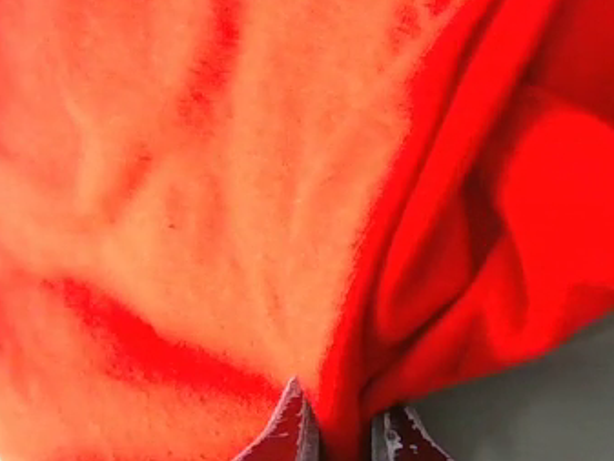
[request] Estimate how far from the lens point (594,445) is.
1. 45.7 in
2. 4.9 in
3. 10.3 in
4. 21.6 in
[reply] 2
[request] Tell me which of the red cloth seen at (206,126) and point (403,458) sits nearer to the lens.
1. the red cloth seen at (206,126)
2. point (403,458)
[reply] 2
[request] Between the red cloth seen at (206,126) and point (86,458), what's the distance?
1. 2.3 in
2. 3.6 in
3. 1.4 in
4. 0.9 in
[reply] 2
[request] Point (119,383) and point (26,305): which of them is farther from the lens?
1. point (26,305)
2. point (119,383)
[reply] 1
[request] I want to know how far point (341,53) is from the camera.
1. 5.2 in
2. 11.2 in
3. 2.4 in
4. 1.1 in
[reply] 1
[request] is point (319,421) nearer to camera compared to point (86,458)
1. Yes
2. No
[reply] 1
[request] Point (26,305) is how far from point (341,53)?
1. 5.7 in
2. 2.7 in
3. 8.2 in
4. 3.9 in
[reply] 1
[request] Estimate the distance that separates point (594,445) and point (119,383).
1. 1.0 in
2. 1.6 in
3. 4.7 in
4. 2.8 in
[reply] 3
